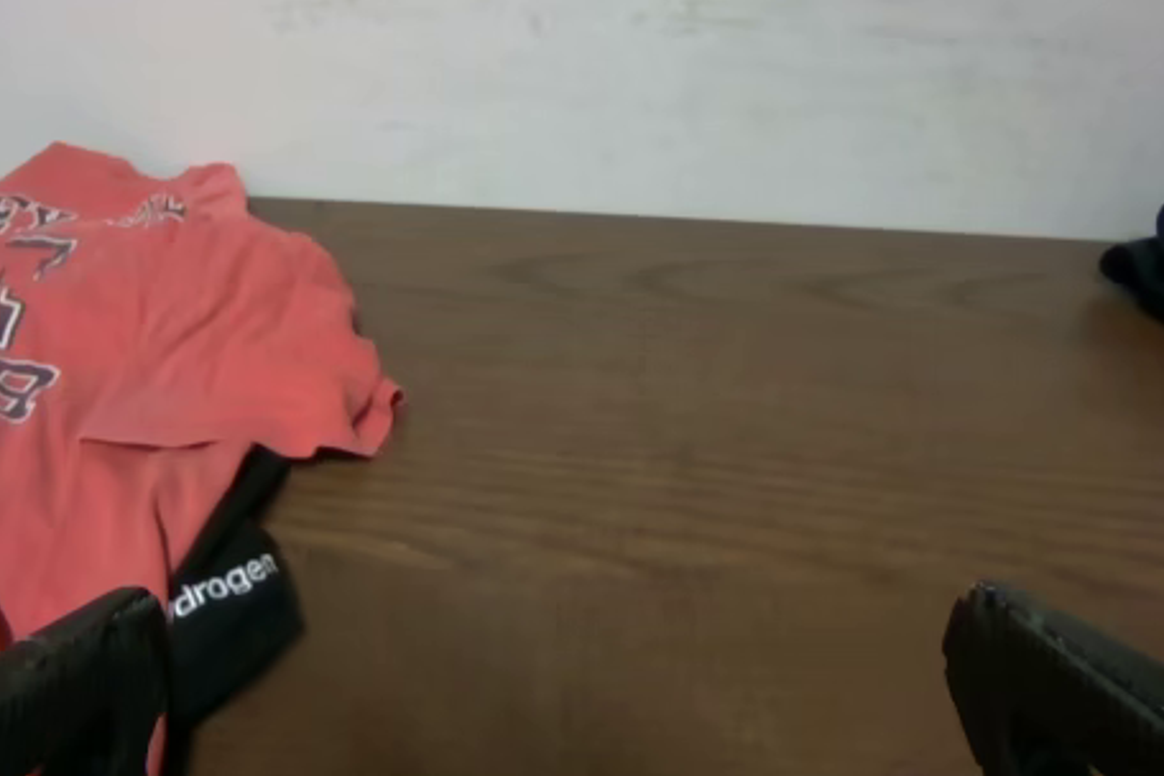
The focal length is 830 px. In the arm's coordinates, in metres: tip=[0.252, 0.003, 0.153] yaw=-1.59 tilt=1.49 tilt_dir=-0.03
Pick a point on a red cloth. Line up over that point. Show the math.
Red cloth: at (14, 407)
Spot straight below the gripper: below the image
Gap right in the image ≈ -0.215 m
Gap up in the image ≈ 0.210 m
Image right, in the arm's axes = (cos(yaw), sin(yaw)) = (cos(-1.59), sin(-1.59)) = (-0.019, -1.000)
Image up, in the arm's axes = (-sin(yaw), cos(yaw)) = (1.000, -0.019)
Move = gap right × image right + gap up × image up = -0.215 × (-0.019, -1.000) + 0.210 × (1.000, -0.019) = (0.214, 0.211) m
Goal = tip + move = (0.252, 0.003) + (0.214, 0.211) = (0.466, 0.214) m
Length of the move = √(0.214² + 0.211²) = 0.301 m
Lined up to begin with (within 0.02 m)? 0.301 ≥ 0.02, so no
